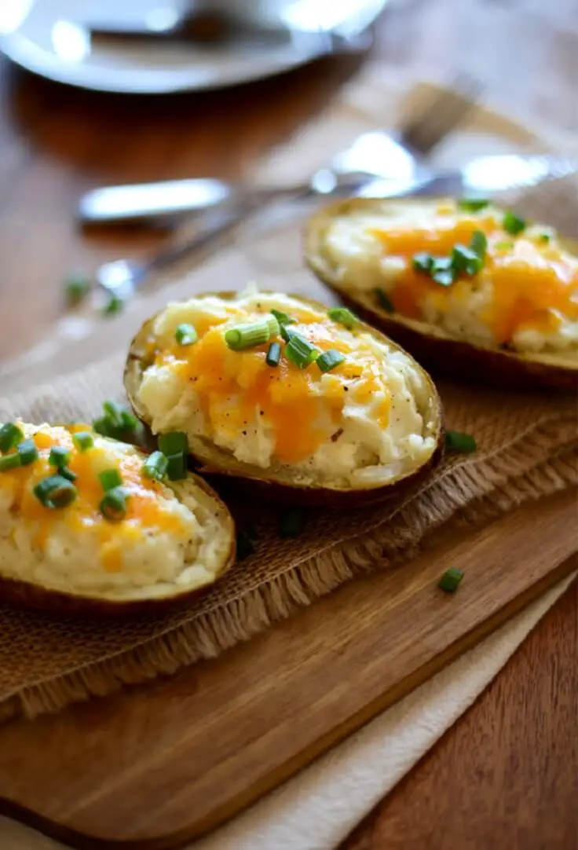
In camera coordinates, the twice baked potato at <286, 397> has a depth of 0.39 meters.
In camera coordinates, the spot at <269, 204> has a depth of 0.54 meters.
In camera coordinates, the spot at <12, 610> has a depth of 0.38 meters.
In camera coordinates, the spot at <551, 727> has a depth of 0.37 meters.
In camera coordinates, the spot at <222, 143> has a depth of 0.58 meters.
